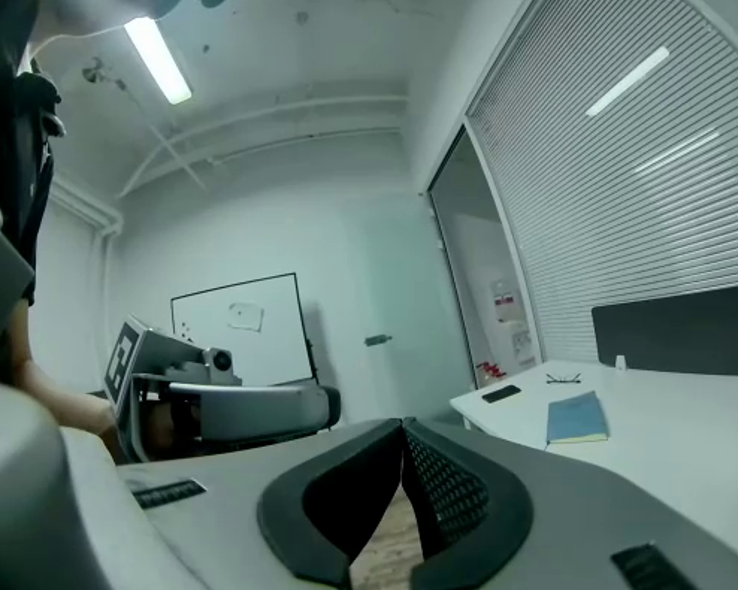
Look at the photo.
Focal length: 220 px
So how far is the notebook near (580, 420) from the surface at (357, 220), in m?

2.063 metres

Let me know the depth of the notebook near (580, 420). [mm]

368 millimetres

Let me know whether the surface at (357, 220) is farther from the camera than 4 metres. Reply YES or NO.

NO

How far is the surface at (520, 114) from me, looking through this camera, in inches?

31.4 inches

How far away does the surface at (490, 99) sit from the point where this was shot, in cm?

96.6 centimetres

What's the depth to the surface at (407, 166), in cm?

239.4 centimetres

